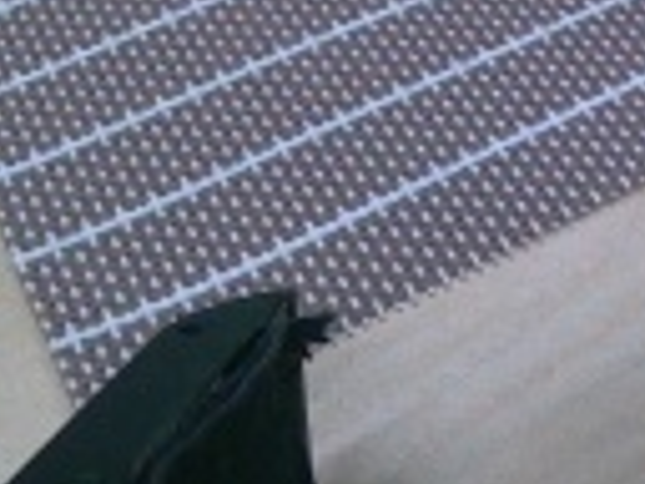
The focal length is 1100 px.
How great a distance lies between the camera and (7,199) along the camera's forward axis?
5.27 inches

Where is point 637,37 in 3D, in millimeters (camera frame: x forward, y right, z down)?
(130, 38, -25)

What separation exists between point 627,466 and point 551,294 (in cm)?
2.1

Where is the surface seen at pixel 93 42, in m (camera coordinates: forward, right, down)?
(0.145, -0.027, -0.024)

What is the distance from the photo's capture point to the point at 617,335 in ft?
0.358

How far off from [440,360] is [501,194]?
0.84 inches

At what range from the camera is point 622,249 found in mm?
115

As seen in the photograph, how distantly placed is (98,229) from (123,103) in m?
0.018

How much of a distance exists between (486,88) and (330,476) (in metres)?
0.050

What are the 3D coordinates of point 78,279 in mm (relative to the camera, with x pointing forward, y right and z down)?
(126, -25, 4)

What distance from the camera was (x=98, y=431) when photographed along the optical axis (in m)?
0.073

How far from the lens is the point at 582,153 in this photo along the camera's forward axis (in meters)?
0.122

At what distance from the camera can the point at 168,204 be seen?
0.424ft

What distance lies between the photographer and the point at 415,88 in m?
0.132

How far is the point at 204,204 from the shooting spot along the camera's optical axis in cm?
12.8

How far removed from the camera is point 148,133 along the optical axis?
136 mm

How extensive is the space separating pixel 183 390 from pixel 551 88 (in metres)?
0.068
